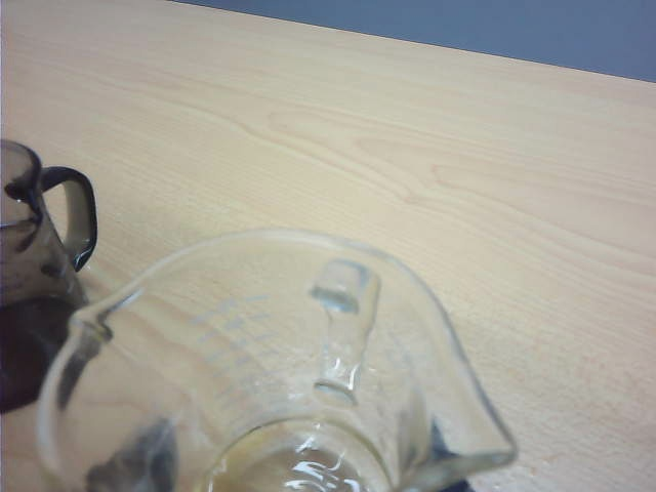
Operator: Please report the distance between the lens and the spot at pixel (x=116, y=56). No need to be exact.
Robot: Approximately 0.39 m.
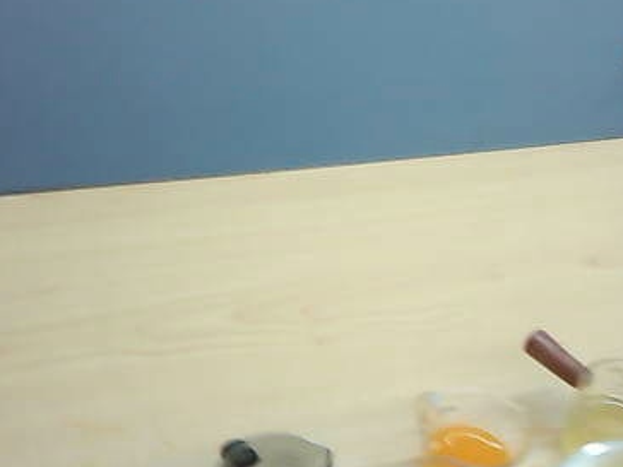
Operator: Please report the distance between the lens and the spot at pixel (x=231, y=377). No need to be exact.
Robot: Approximately 0.52 m.
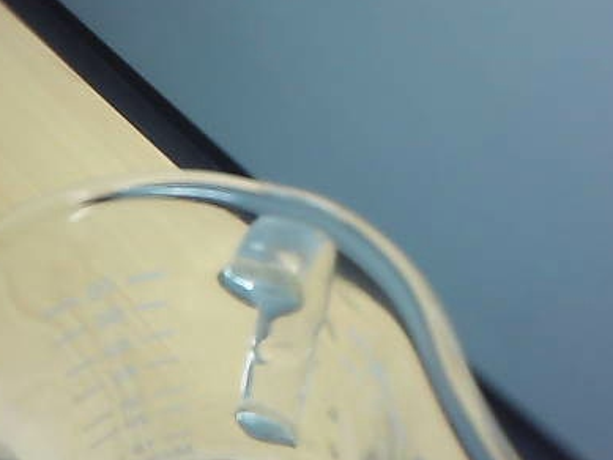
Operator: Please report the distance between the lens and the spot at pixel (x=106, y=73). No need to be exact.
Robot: Approximately 2.02 m.
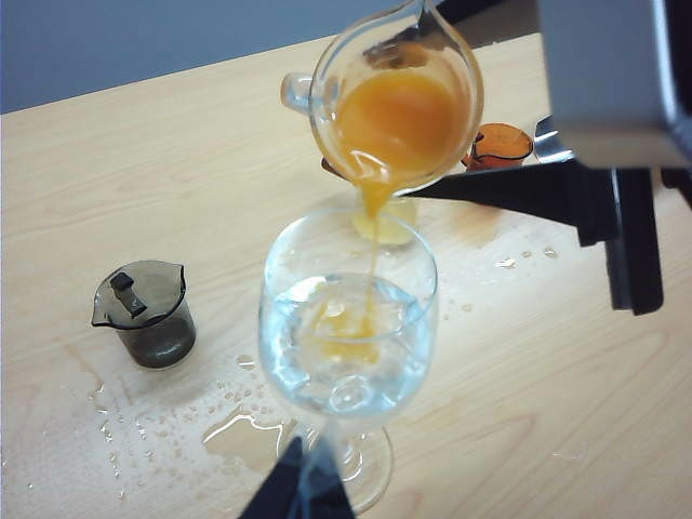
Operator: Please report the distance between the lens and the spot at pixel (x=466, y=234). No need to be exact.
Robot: Approximately 0.48 m.
